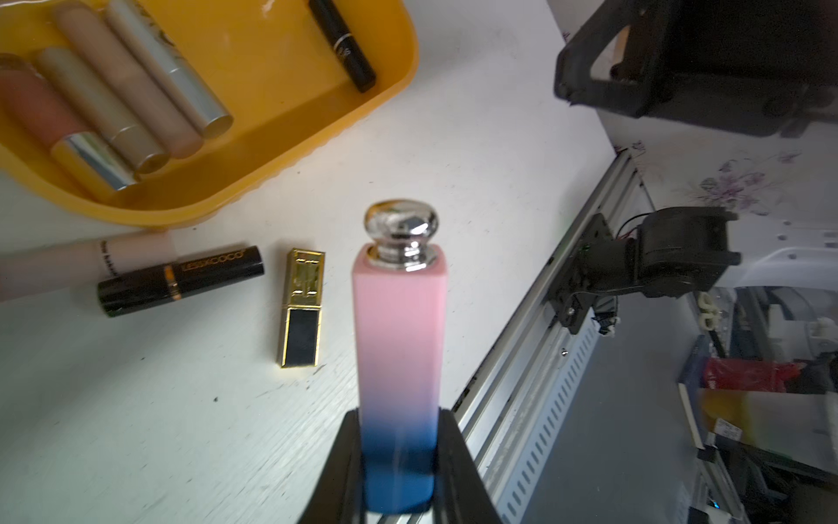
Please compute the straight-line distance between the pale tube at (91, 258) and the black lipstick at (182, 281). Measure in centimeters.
4.1 centimeters

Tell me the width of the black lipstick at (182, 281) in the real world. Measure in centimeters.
2.0 centimeters

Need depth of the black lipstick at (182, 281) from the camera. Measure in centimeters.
16.9 centimeters

